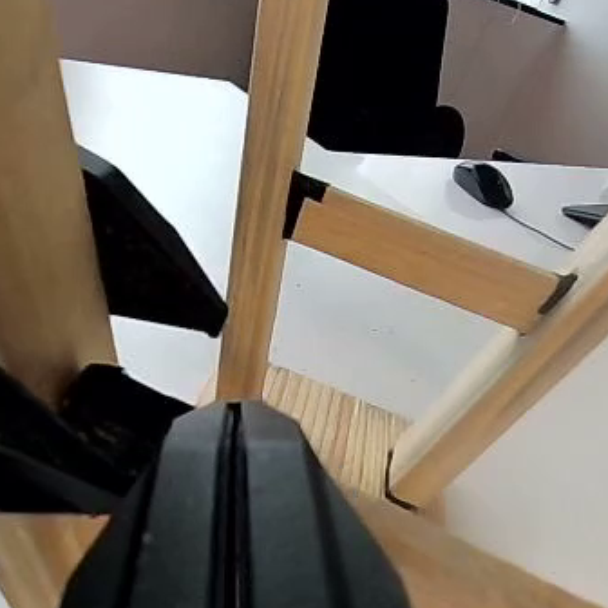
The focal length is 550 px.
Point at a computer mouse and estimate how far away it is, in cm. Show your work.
Position in the image: (487, 181)
Endpoints: (456, 164), (512, 202)
Size in the image = √((512 − 456)² + (202 − 164)²) = 68 px
Actual size ≈ 9.8 cm
Distance = focal length × actual size / size in the image = 550 × 9.8 / 68 = 79.3 cm
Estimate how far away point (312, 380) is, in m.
0.353
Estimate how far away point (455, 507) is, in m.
0.306
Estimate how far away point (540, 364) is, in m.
0.217
